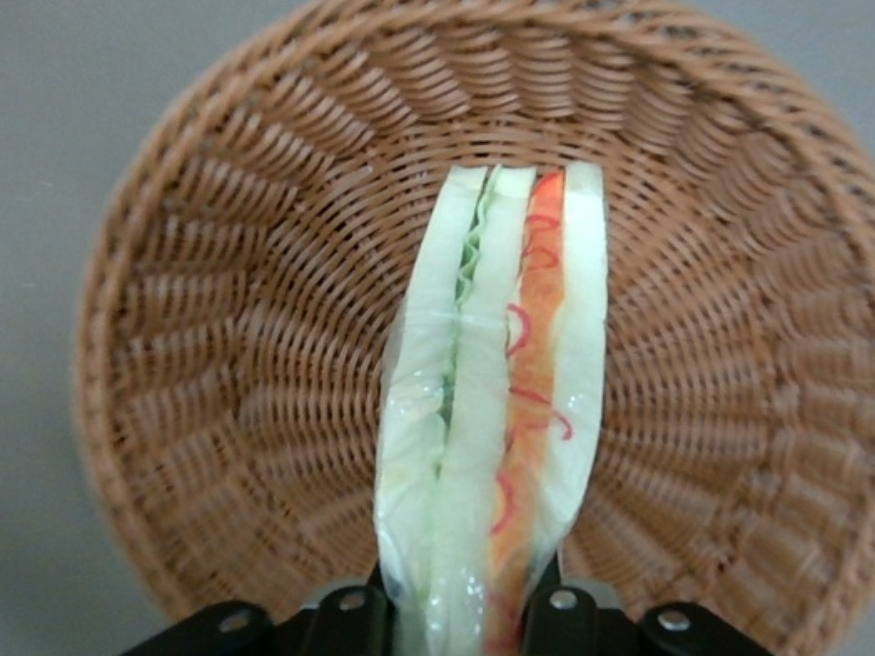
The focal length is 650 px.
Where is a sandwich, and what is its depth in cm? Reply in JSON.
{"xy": [498, 434], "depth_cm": 14.3}
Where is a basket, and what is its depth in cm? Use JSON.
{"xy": [221, 334], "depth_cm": 25.4}
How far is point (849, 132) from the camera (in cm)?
19.4
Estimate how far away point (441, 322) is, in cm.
15.5
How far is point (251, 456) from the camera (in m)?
0.269
